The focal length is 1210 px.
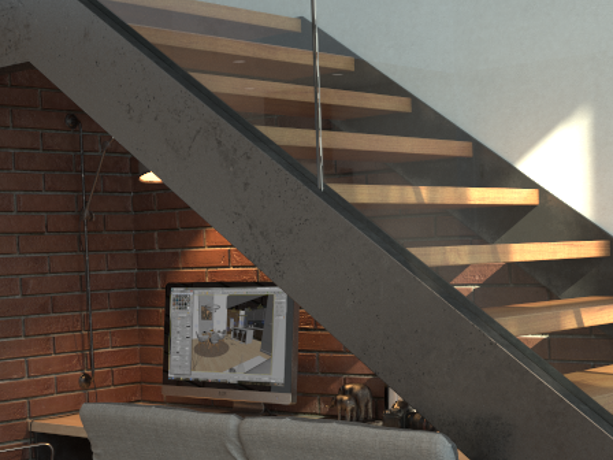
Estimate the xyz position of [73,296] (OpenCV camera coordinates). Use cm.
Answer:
(-97, 28, 509)

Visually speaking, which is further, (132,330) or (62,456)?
(132,330)

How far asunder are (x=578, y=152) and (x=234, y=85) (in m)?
1.05

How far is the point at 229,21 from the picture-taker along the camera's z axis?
10.8ft

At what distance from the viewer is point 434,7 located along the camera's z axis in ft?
9.35

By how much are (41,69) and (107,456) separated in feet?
3.95

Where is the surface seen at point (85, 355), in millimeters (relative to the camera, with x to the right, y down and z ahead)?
(-936, 531, 5130)

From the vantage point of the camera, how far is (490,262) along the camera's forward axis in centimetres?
275

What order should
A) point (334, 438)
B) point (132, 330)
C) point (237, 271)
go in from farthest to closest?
point (132, 330)
point (237, 271)
point (334, 438)

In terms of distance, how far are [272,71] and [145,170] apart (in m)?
1.54

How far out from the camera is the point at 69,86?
12.1 feet

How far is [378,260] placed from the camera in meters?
2.91

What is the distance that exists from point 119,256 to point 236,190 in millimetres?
2163

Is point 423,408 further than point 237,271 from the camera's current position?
No

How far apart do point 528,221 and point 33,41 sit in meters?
1.82

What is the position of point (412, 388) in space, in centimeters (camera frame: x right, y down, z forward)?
(25, 37, 284)

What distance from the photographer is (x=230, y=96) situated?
3.29 m

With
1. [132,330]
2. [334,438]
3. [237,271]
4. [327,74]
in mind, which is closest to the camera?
[334,438]

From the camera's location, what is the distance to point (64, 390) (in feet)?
16.5

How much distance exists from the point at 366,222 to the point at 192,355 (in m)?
2.03

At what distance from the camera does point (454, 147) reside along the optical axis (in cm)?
281

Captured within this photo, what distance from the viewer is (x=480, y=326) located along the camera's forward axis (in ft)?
8.97

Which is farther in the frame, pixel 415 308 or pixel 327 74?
pixel 327 74
